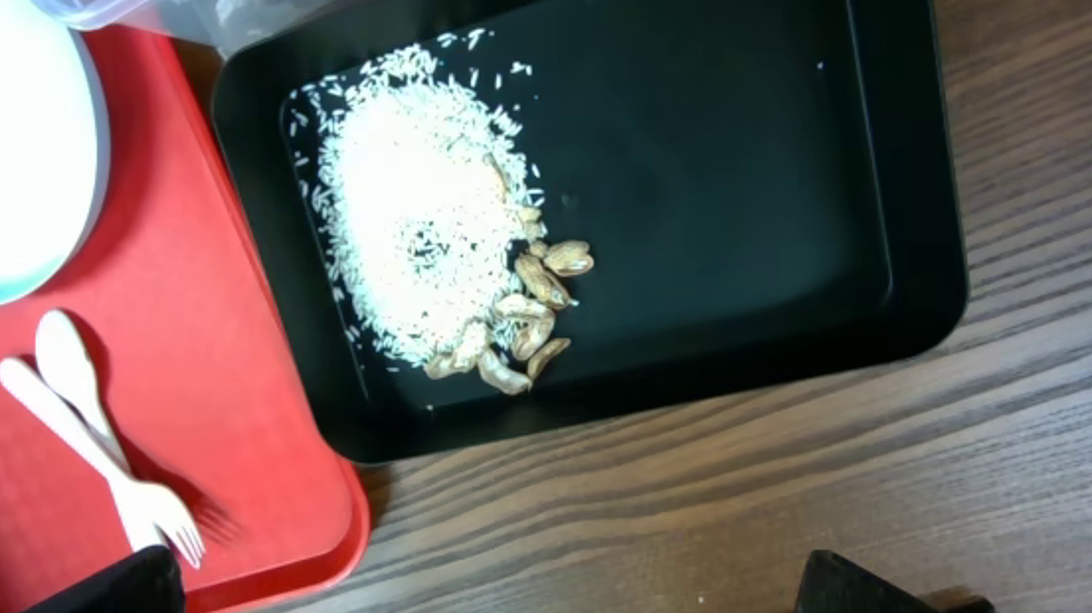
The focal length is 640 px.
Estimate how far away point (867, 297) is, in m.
0.274
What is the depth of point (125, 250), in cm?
33.3
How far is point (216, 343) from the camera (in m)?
0.337
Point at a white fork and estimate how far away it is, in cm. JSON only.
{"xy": [153, 497], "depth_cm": 35.5}
